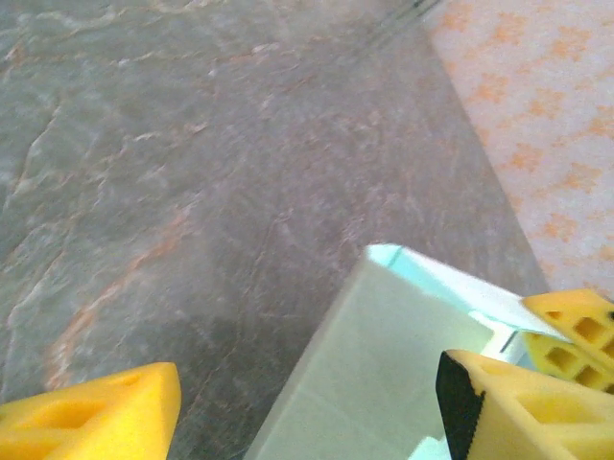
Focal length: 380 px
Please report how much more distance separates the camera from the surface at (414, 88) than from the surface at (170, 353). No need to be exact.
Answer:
~32 centimeters
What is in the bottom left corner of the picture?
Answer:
It is a yellow gripper finger.
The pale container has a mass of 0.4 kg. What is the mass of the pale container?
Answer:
0.4 kg
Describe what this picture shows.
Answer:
A pale, open-topped container sits on a grey marbled surface, with yellow gripper fingers in the foreground and an orange-patterned surface in the upper right.
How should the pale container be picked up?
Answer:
Pinch one wall gently by its rim.
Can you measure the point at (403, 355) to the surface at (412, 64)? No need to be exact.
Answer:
~47 centimeters
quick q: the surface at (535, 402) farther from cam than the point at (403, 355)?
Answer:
No
